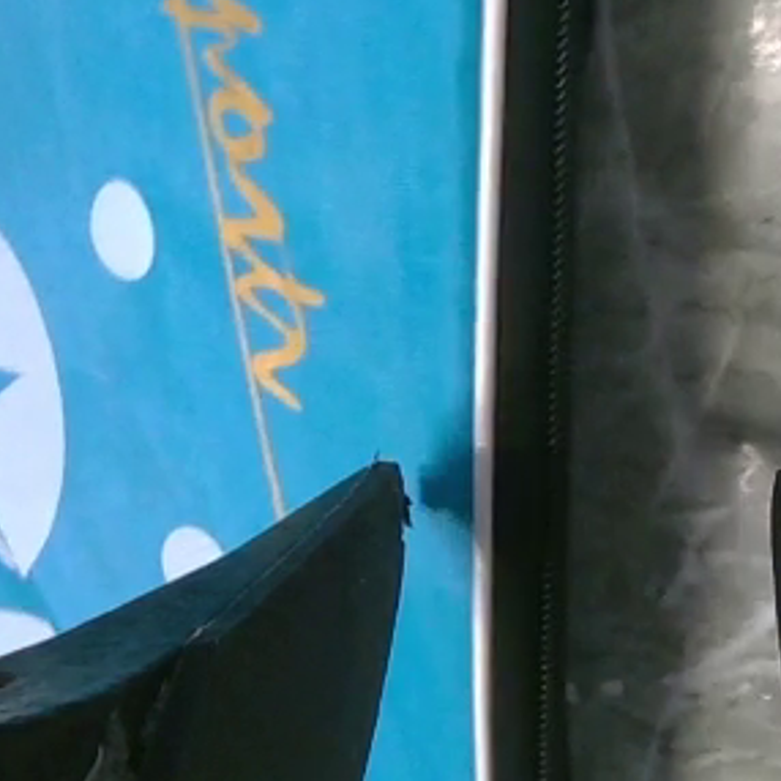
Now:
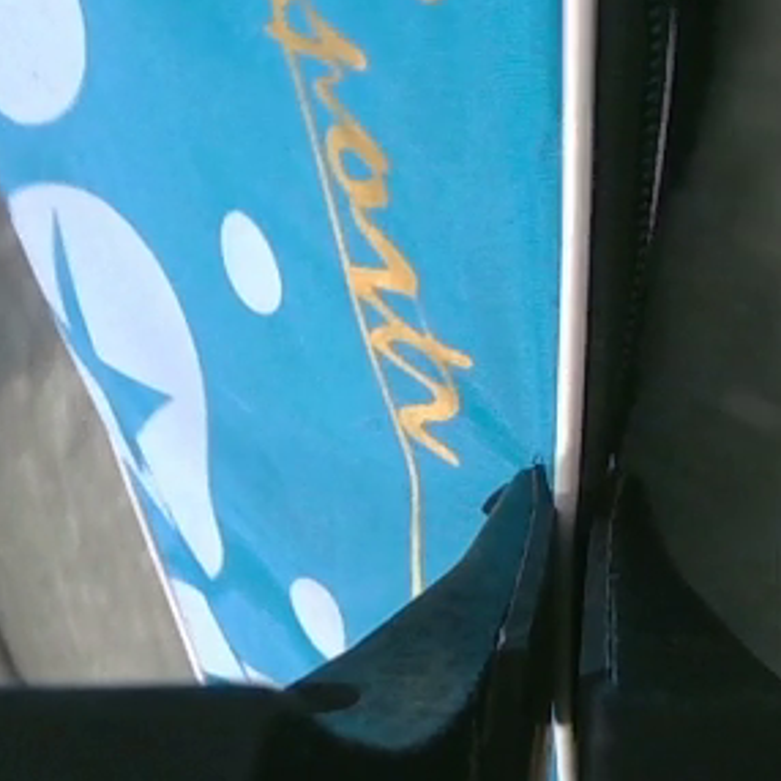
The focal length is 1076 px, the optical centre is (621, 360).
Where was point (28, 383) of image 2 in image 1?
out of view
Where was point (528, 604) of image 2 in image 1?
on the gripper
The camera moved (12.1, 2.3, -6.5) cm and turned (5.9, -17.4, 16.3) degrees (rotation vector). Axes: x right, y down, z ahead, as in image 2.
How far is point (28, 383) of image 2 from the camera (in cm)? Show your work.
Same point in image 1: out of view, so can't triangulate
Estimated depth ~ 41.2 cm
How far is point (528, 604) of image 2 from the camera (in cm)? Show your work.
Same point in image 1: it moves with the camera, so can't triangulate
Estimated depth ~ 9.6 cm
